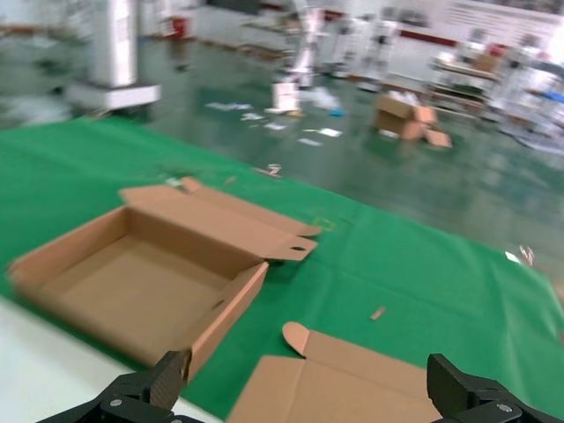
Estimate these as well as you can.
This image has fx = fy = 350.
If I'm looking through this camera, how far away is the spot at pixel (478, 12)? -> Roughly 4.79 metres from the viewpoint.
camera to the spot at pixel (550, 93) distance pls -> About 4.64 metres from the camera.
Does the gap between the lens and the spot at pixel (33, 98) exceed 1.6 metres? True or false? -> True.
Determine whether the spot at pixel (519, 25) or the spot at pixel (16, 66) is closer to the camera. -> The spot at pixel (16, 66) is closest.
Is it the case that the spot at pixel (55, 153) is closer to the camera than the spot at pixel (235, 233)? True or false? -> False.
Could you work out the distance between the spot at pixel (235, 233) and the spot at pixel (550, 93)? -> About 5.76 metres, straight-line.
